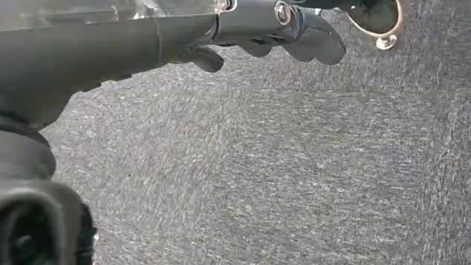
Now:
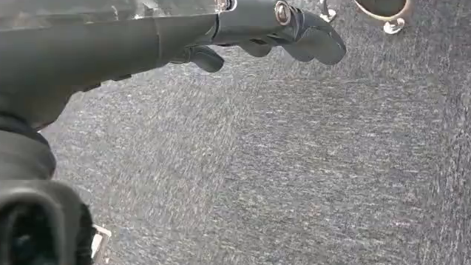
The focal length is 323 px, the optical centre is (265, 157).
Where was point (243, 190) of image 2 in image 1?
[232, 199]
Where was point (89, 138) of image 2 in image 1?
[80, 138]
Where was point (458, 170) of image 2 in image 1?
[443, 189]
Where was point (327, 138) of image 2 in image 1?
[316, 150]
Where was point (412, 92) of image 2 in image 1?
[402, 108]
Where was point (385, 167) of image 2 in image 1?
[372, 183]
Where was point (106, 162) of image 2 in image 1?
[96, 164]
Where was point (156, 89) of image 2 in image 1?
[149, 93]
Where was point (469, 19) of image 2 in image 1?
[459, 39]
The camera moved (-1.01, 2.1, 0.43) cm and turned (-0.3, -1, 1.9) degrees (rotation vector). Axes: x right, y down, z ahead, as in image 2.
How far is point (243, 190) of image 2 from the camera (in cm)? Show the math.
In image 1: (232, 199)
Lens distortion: small
Without the rotation = (232, 199) rotated by (0.3, 1, -1.9) degrees = (239, 198)
Disparity in y = 198 − 190 = 8 px, too small to triangulate
Depth by eye ≈ 78.2 cm
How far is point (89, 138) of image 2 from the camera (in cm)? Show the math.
In image 1: (80, 138)
Lens distortion: small
Without the rotation = (80, 138) rotated by (0.3, 1, -1.9) degrees = (87, 142)
Disparity in y = 142 − 138 = 4 px, too small to triangulate
Depth by eye ≈ 128.5 cm
